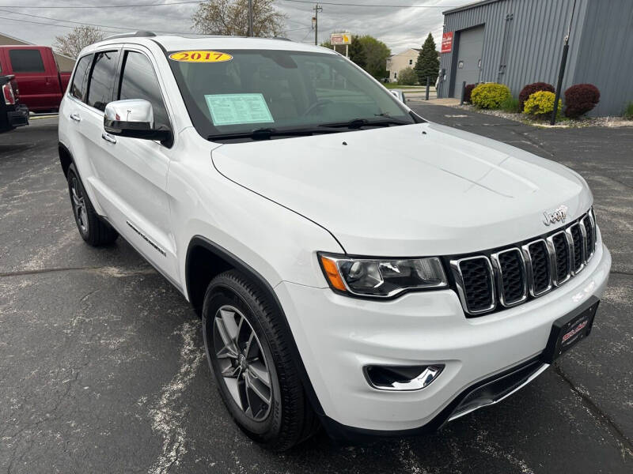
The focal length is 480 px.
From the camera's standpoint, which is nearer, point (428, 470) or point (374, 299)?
point (374, 299)

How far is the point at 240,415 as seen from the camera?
7.26 feet

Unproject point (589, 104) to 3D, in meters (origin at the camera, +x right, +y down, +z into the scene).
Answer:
(8.11, -3.93, 14.20)

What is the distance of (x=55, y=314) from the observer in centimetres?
337

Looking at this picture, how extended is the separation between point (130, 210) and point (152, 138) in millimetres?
811

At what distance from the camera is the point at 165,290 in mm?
3752

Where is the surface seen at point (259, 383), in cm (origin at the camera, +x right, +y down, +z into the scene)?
(-25, 65, 211)

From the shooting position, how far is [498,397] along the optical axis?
183 cm

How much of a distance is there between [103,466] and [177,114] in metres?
1.69

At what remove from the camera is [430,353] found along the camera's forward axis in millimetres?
1550

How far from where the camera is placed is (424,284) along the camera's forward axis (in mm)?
1615

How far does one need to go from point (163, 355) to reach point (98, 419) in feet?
1.93

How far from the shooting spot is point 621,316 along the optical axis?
3.32 meters

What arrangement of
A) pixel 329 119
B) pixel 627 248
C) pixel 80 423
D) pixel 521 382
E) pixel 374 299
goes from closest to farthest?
pixel 374 299, pixel 521 382, pixel 80 423, pixel 329 119, pixel 627 248

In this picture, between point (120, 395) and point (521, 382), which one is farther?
point (120, 395)

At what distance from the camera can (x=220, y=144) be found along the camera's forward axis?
233 centimetres

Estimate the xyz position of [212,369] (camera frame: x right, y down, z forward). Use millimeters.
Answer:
(-532, 678, 2445)

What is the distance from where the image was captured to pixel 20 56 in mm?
12664

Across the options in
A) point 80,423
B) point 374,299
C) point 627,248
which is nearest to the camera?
point 374,299

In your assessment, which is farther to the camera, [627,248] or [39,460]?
[627,248]

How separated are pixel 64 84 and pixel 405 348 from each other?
47.8 feet

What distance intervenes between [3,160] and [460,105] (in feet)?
56.9

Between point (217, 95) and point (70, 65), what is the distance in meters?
33.0
